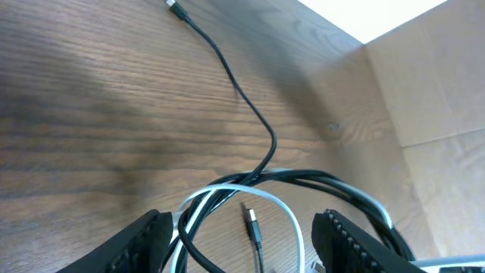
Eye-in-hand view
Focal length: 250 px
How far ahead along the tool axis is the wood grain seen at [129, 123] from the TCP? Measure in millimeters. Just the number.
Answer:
120
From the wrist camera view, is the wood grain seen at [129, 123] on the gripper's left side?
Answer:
yes
